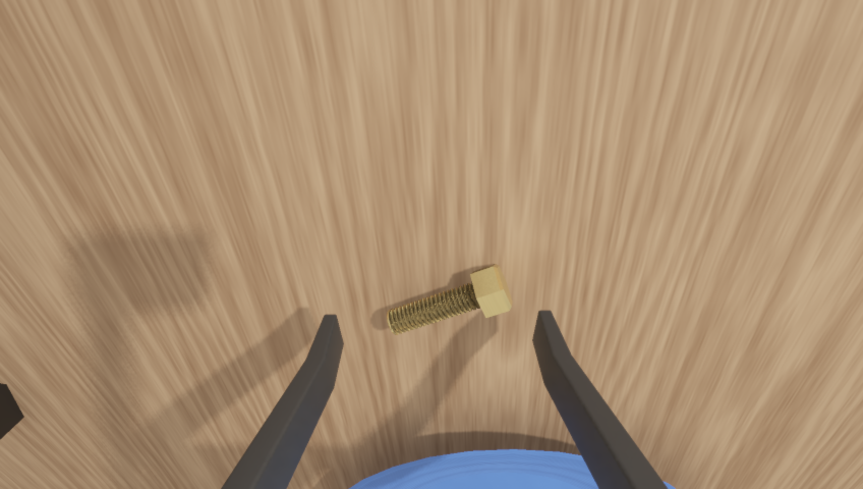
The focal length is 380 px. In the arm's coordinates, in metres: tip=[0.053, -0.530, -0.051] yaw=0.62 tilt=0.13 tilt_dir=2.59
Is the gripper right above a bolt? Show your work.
Bolt: at (455, 302)
Spot straight below the gripper: (438, 309)
Error right in the image ≈ 0.007 m
Error up in the image ≈ 0.003 m
Image right, in the arm's axes = (cos(yaw), sin(yaw)) = (cos(0.62), sin(0.62)) = (0.814, 0.581)
Image up, in the arm's axes = (-sin(yaw), cos(yaw)) = (-0.581, 0.814)
Move = error right × image right + error up × image up = 0.007 × (0.814, 0.581) + 0.003 × (-0.581, 0.814) = (0.004, 0.007) m
Target = tip + move = (0.053, -0.530) + (0.004, 0.007) = (0.057, -0.523) m
Length of the move = √(0.004² + 0.007²) = 0.008 m
Lined up (within 0.02 m)? 0.008 < 0.02, so yes
